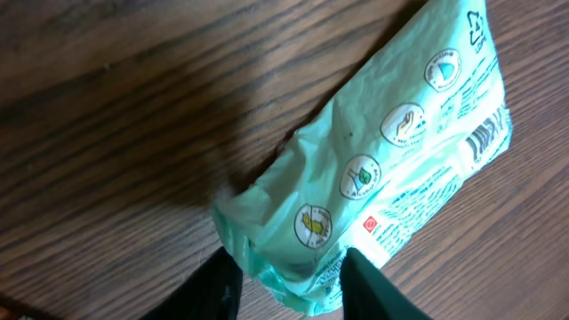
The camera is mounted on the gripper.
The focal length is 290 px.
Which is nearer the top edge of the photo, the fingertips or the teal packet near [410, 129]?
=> the teal packet near [410, 129]
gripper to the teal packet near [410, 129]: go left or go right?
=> right
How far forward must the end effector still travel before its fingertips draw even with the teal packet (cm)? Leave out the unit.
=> 1.6
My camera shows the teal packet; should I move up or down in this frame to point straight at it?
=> up
